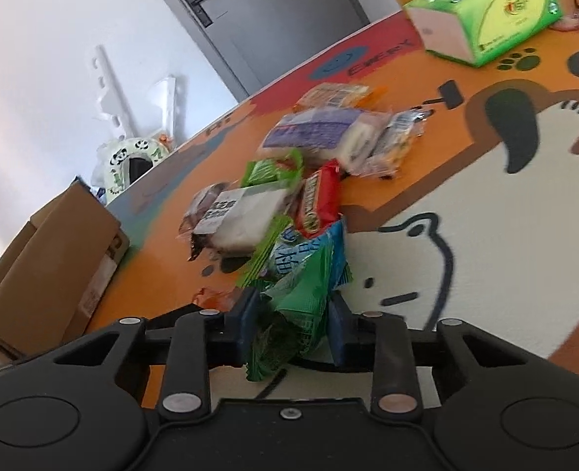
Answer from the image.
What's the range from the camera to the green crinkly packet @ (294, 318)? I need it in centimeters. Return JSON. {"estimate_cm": 12.9}
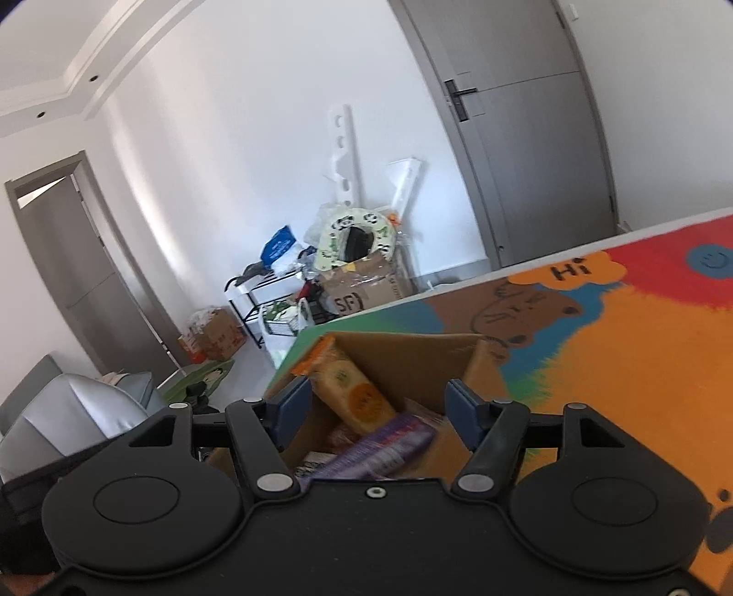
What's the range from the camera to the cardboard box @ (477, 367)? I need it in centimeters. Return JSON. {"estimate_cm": 19.6}
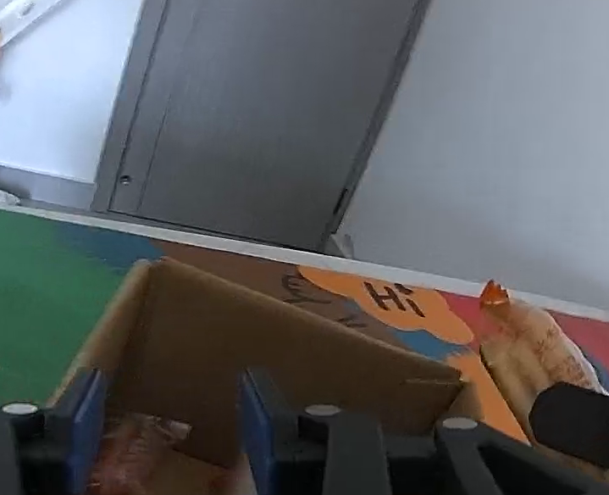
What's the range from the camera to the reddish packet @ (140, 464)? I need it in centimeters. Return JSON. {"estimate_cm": 25.8}
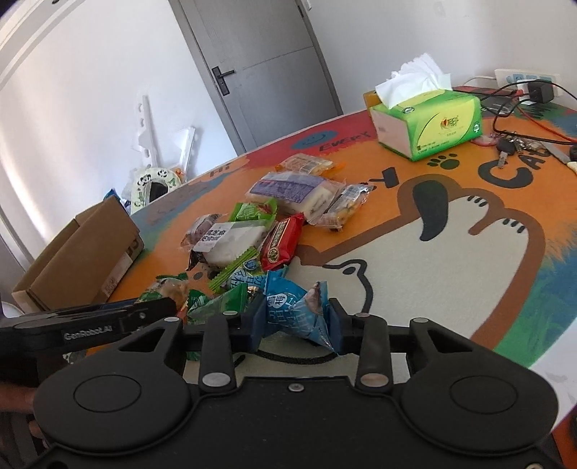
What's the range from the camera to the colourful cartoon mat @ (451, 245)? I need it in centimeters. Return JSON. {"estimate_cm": 17.9}
